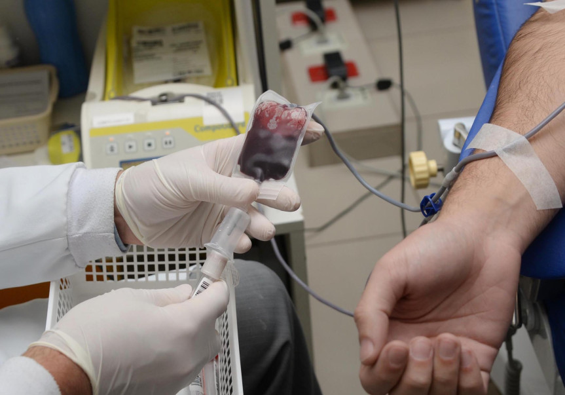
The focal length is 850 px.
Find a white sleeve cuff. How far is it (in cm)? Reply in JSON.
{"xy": [91, 215], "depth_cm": 75.8}
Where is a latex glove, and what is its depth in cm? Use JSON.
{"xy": [196, 196], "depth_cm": 73.8}
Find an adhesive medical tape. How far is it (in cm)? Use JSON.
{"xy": [520, 163], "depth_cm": 72.9}
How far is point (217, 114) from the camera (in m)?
0.92
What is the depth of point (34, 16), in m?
1.01
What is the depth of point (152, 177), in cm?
75.3
